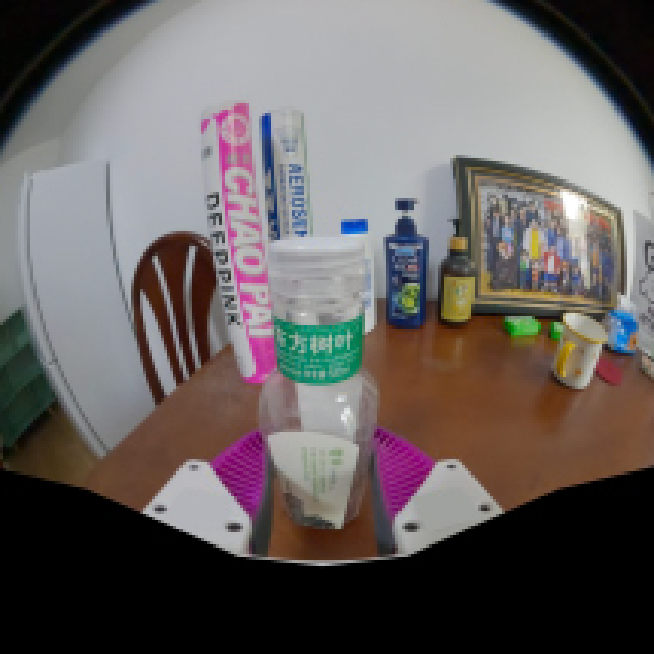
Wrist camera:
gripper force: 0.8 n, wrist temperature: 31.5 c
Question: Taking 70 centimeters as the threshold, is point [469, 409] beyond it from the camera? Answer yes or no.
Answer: no

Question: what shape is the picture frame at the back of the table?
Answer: it's a rectangle, though the lens makes it look a bit bent.

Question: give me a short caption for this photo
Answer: a robot gripper with purple fingers reaches across a wooden table cluttered with everyday items.

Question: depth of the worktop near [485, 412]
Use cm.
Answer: 26.6 centimeters

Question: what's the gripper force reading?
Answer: 0.8 n

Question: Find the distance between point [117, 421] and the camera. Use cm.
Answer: 85.8 centimeters

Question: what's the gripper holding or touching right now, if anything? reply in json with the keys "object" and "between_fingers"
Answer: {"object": "clear plastic bottle", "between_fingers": true}

